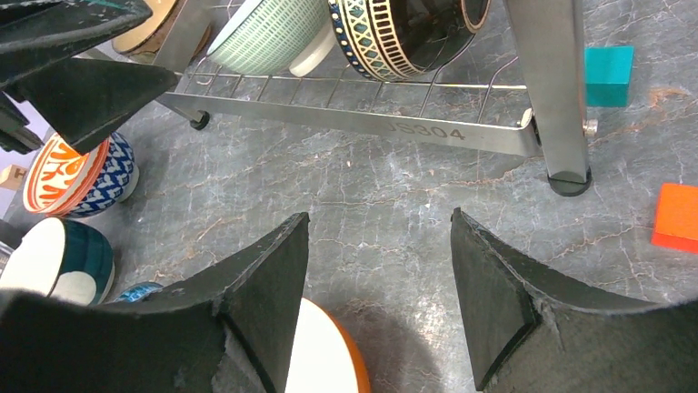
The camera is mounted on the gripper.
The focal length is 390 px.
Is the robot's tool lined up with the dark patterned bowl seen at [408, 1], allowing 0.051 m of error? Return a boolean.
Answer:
True
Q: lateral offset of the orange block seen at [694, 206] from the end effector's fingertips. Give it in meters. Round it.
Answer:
0.14 m to the right.
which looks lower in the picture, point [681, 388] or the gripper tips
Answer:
Point [681, 388].
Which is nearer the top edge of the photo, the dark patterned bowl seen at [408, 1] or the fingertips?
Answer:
The dark patterned bowl seen at [408, 1].
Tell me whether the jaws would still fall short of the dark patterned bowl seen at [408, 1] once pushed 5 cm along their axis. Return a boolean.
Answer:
True
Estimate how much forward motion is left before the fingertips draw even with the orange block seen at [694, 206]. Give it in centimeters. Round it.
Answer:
2 cm.
